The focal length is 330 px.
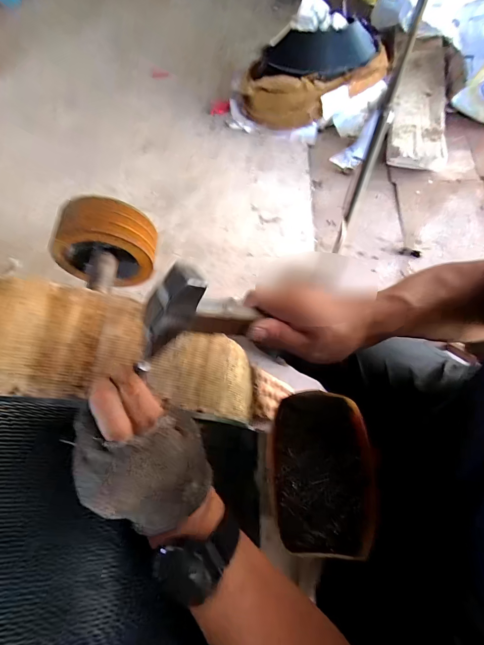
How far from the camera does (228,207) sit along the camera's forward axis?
124.4 centimetres

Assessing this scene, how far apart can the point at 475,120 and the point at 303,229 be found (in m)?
0.805

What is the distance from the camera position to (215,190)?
1272mm

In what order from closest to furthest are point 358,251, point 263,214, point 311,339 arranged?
point 311,339 → point 358,251 → point 263,214

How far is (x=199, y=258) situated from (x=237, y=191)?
0.324 m

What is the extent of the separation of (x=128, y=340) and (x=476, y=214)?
4.067 ft

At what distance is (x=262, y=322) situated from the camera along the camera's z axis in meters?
0.285

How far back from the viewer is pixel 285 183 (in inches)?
50.69

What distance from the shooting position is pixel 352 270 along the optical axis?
1089mm

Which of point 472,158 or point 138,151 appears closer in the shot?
point 472,158

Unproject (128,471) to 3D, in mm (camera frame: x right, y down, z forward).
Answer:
(-73, 96, 210)

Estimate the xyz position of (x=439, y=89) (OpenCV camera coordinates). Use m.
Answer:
(0.783, -0.922, 1.294)

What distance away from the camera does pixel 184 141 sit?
1521 mm

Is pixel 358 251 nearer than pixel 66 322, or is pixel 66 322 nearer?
pixel 66 322

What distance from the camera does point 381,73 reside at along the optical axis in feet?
4.107

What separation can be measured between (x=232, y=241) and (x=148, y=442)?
3.528 feet

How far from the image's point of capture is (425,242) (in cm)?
109.5

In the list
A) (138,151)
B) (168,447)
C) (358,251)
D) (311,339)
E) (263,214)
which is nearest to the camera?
(168,447)

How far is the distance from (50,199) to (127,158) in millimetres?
396

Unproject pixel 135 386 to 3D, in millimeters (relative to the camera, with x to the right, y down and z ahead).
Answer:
(-79, 47, 242)

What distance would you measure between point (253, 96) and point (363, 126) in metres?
0.469

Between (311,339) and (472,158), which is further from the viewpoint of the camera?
(472,158)

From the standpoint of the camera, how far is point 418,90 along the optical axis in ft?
4.130
